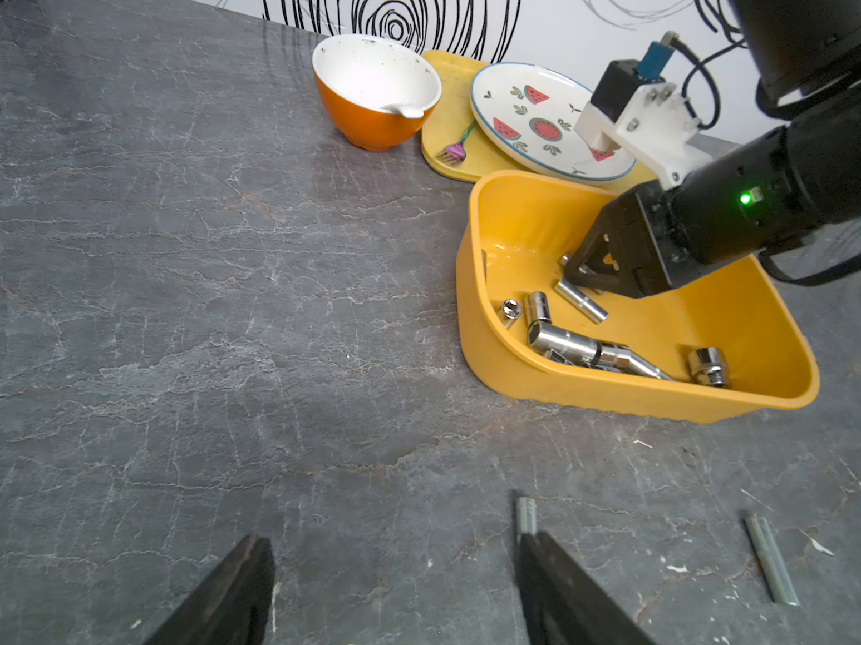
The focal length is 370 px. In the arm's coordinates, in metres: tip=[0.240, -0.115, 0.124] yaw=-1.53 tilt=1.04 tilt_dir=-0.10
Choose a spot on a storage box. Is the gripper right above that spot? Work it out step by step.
Storage box: at (498, 358)
Spot straight below the gripper: (340, 567)
Offset right in the image ~ 0.082 m
Offset up in the image ~ 0.100 m
Image right, in the arm's axes = (cos(yaw), sin(yaw)) = (cos(-1.53), sin(-1.53)) = (0.041, -0.999)
Image up, in the arm's axes = (-sin(yaw), cos(yaw)) = (0.999, 0.041)
Move = offset right * image right + offset up * image up = 0.082 * (0.041, -0.999) + 0.100 * (0.999, 0.041) = (0.103, -0.078) m
New position = tip + move = (0.240, -0.115) + (0.103, -0.078) = (0.343, -0.193) m
Length of the move = sqrt(0.103**2 + (-0.078)**2) = 0.129 m
Lined up (within 0.02 m)? 0.129 >= 0.02, so no
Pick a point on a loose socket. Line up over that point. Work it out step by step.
Loose socket: at (526, 515)
Spot straight below the gripper: (340, 567)
Offset right in the image ~ 0.106 m
Offset up in the image ~ 0.026 m
Image right, in the arm's axes = (cos(yaw), sin(yaw)) = (cos(-1.53), sin(-1.53)) = (0.041, -0.999)
Image up, in the arm's axes = (-sin(yaw), cos(yaw)) = (0.999, 0.041)
Move = offset right * image right + offset up * image up = 0.106 * (0.041, -0.999) + 0.026 * (0.999, 0.041) = (0.030, -0.105) m
New position = tip + move = (0.240, -0.115) + (0.030, -0.105) = (0.270, -0.220) m
Length of the move = sqrt(0.030**2 + (-0.105)**2) = 0.109 m
Lined up before the move (within 0.02 m)? 0.109 >= 0.02, so no
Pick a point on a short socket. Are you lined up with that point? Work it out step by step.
Short socket: at (708, 366)
Spot straight below the gripper: (340, 567)
Offset right in the image ~ 0.278 m
Offset up in the image ~ 0.130 m
Image right, in the arm's axes = (cos(yaw), sin(yaw)) = (cos(-1.53), sin(-1.53)) = (0.041, -0.999)
Image up, in the arm's axes = (-sin(yaw), cos(yaw)) = (0.999, 0.041)
Move = offset right * image right + offset up * image up = 0.278 * (0.041, -0.999) + 0.130 * (0.999, 0.041) = (0.141, -0.272) m
New position = tip + move = (0.240, -0.115) + (0.141, -0.272) = (0.381, -0.387) m
Length of the move = sqrt(0.141**2 + (-0.272)**2) = 0.306 m
Lined up (within 0.02 m)? 0.306 >= 0.02, so no
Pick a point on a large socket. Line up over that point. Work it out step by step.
Large socket: at (562, 341)
Spot straight below the gripper: (340, 567)
Offset right in the image ~ 0.151 m
Offset up in the image ~ 0.135 m
Image right, in the arm's axes = (cos(yaw), sin(yaw)) = (cos(-1.53), sin(-1.53)) = (0.041, -0.999)
Image up, in the arm's axes = (-sin(yaw), cos(yaw)) = (0.999, 0.041)
Move = offset right * image right + offset up * image up = 0.151 * (0.041, -0.999) + 0.135 * (0.999, 0.041) = (0.141, -0.145) m
New position = tip + move = (0.240, -0.115) + (0.141, -0.145) = (0.381, -0.260) m
Length of the move = sqrt(0.141**2 + (-0.145)**2) = 0.202 m
Lined up before the move (within 0.02 m)? 0.202 >= 0.02, so no
